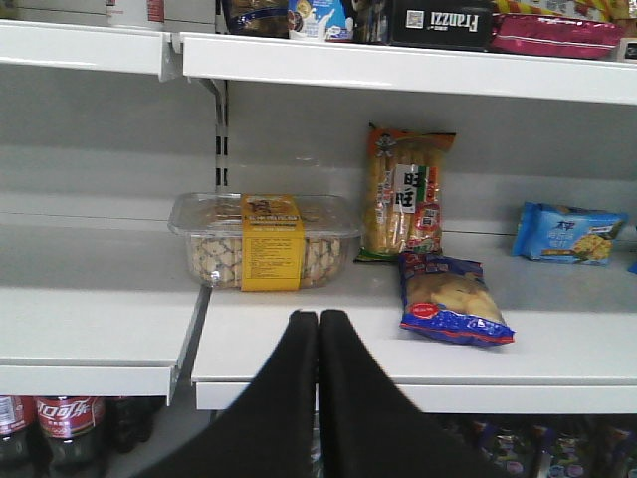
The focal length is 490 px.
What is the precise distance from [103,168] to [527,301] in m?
0.636

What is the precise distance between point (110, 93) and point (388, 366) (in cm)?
54.5

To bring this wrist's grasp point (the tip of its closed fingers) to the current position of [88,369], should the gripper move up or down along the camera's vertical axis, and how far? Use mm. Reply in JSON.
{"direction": "down", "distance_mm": 106}

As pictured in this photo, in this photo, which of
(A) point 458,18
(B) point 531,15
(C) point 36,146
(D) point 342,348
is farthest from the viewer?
(C) point 36,146

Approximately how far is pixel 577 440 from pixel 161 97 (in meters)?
0.741

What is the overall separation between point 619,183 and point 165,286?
73.2cm

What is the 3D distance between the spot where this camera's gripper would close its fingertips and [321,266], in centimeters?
49.6

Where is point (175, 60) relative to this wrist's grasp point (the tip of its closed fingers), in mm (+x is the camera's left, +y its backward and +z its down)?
(112, -267, -158)

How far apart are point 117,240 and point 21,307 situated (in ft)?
0.689

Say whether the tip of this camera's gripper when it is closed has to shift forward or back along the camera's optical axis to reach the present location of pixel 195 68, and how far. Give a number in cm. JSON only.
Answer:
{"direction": "forward", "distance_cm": 23.0}

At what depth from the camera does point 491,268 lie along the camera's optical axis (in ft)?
2.427

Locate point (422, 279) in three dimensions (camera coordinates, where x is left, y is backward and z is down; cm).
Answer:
(-12.9, -60.9, 6.9)

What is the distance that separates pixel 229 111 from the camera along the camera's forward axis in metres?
0.732

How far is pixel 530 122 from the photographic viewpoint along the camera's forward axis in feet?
2.523

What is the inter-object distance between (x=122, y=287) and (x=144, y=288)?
0.026m

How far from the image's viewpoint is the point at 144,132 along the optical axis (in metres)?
0.737

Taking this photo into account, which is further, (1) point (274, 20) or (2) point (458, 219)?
(2) point (458, 219)

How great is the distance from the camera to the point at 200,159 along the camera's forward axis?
2.481 feet

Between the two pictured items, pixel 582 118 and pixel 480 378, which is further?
pixel 582 118

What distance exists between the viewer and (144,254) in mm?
705

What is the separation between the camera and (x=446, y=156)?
2.542 feet

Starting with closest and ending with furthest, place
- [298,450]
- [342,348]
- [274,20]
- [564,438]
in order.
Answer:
[298,450] < [342,348] < [274,20] < [564,438]

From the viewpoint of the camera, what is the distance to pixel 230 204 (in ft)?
2.132

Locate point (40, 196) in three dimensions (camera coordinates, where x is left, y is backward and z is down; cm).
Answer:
(42.5, -75.8, -4.2)

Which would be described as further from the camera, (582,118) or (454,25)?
(582,118)

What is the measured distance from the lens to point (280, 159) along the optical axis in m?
0.763

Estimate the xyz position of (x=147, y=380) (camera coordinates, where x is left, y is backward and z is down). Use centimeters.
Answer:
(16.1, -46.7, 14.8)
